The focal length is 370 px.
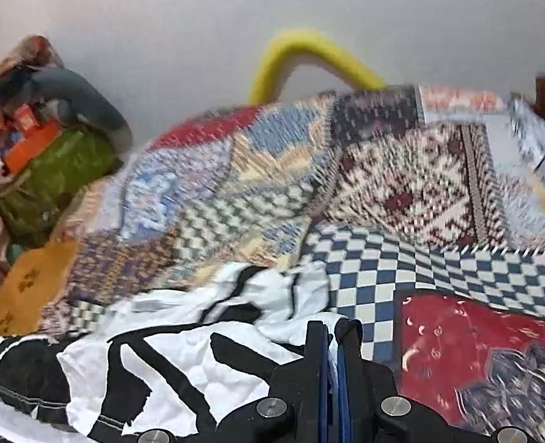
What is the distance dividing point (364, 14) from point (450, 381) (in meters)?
1.250

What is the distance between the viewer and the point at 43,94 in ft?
4.373

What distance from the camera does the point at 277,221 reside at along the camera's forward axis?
1.375ft

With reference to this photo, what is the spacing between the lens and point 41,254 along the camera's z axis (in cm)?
85.6

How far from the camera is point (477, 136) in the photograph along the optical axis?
434 millimetres

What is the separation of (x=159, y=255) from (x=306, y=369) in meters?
0.501

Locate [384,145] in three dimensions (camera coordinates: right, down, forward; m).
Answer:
(0.154, -0.108, 0.498)

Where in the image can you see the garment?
(143, 368)

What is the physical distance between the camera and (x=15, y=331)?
649 mm

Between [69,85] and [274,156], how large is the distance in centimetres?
128.9

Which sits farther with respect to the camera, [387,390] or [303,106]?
[303,106]

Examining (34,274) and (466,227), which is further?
(34,274)

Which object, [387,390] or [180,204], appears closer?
[387,390]

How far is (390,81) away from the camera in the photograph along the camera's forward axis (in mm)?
1266

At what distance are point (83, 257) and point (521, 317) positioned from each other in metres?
0.682

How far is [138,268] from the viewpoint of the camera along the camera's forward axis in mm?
582

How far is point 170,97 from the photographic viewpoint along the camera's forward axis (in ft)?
4.946

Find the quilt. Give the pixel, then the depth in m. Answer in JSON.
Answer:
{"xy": [457, 229], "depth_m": 0.352}

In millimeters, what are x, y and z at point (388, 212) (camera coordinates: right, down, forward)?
(131, -11, 410)
